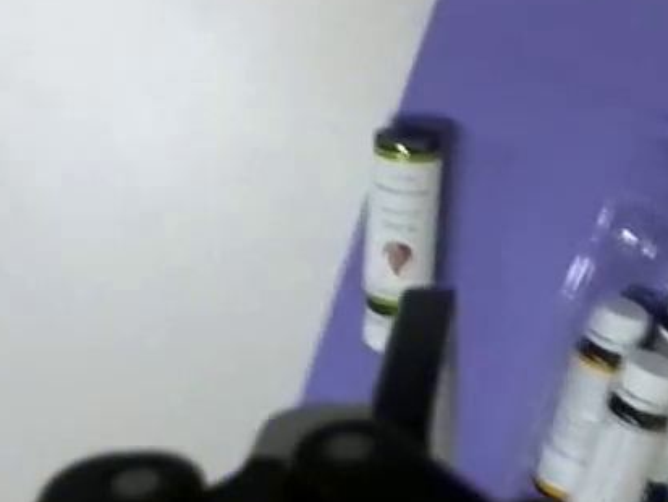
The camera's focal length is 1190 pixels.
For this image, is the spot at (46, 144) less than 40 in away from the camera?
Yes.
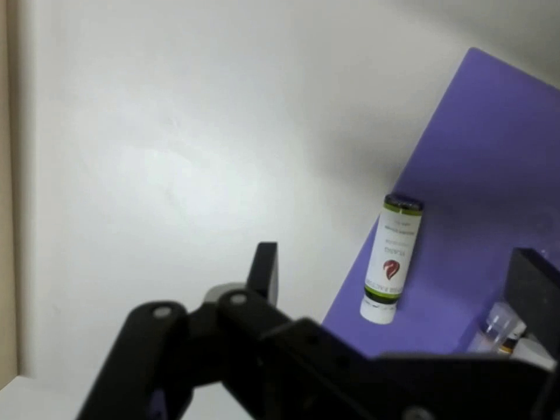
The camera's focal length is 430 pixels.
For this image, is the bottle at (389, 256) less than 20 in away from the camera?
Yes.
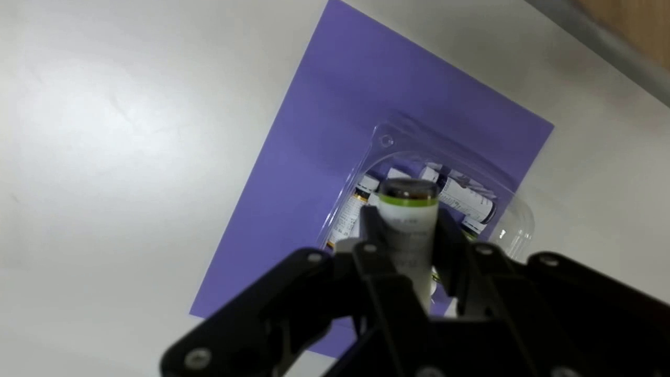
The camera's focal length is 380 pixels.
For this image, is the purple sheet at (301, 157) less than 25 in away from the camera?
Yes.
